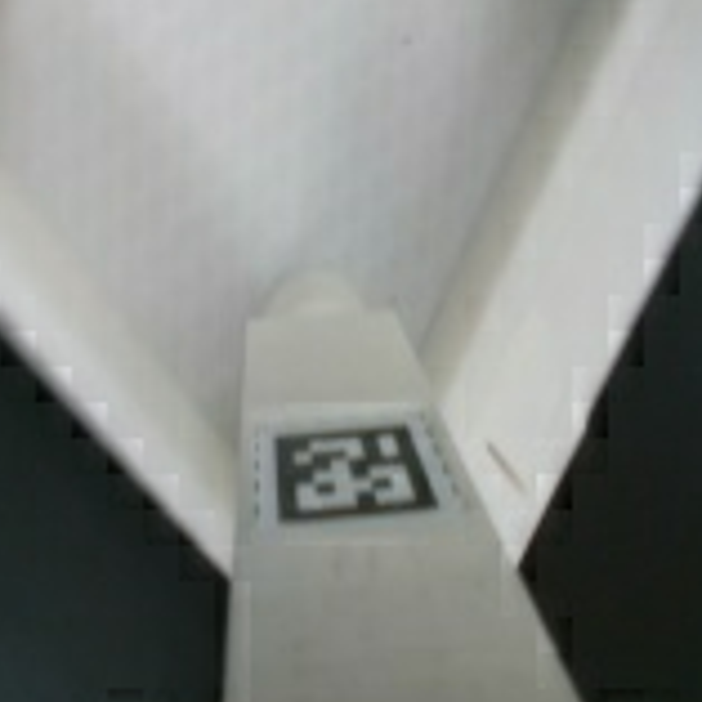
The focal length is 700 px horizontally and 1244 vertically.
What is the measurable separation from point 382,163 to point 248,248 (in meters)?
0.035

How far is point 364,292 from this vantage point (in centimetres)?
17.6

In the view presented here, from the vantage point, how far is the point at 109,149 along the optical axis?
0.542 ft

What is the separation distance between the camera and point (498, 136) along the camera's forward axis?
175 mm

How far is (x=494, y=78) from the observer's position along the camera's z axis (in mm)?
173

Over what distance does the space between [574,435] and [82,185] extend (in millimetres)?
118

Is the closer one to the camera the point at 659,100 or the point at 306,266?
the point at 659,100

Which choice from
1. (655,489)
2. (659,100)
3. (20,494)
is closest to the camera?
(659,100)

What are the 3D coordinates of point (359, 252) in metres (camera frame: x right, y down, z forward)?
(0.002, -0.014, 0.175)

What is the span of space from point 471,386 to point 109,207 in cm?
8.8

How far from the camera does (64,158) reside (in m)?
0.164

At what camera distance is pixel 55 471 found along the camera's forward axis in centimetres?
17.3

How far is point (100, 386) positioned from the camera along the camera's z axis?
15.1cm

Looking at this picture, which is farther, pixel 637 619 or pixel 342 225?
pixel 637 619

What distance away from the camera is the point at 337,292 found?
0.576 ft

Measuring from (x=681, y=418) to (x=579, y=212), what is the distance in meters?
0.061

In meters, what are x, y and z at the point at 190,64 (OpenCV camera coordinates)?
(-0.038, -0.037, 0.165)

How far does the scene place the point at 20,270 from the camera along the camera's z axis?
153 mm

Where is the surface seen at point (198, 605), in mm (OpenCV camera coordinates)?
(-40, 37, 182)

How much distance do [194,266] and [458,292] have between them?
0.064m

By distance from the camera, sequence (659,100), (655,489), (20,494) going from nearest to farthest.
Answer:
(659,100), (20,494), (655,489)

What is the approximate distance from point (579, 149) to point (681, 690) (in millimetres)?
104

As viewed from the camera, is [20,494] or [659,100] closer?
[659,100]
